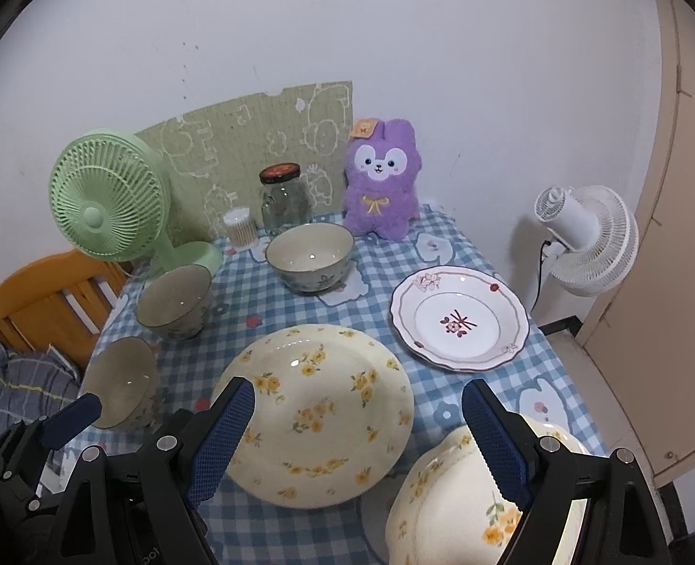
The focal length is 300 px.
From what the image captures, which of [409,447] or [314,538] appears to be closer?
[314,538]

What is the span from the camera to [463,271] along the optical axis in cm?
40.0

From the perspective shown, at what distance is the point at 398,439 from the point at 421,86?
57.7 cm

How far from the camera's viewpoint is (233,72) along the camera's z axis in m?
0.396

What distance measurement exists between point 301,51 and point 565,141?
67.0 cm

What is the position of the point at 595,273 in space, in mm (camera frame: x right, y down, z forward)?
(543, -30, 482)

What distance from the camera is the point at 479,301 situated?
382 millimetres

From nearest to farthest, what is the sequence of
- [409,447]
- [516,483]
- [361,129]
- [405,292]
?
[516,483] < [409,447] < [405,292] < [361,129]

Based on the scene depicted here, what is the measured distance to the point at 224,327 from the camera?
399 mm

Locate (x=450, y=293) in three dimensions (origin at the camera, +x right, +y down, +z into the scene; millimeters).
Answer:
(144, 14, 399)

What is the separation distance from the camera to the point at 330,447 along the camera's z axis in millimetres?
252

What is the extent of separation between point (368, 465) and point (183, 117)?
0.599 meters

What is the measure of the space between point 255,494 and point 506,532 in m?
0.222

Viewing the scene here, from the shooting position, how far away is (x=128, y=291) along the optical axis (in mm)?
490

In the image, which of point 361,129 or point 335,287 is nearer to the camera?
point 335,287

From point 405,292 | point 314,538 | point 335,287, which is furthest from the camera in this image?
point 335,287

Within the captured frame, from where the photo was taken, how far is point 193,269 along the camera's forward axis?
0.401m

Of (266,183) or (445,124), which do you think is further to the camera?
(445,124)

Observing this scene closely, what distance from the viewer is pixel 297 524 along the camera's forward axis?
0.650 feet

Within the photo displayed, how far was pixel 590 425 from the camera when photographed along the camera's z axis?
0.222 metres

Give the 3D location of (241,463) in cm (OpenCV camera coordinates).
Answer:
(-9.8, 16.0, 21.8)

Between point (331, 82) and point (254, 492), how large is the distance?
0.594 metres

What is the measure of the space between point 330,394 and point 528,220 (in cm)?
73.3
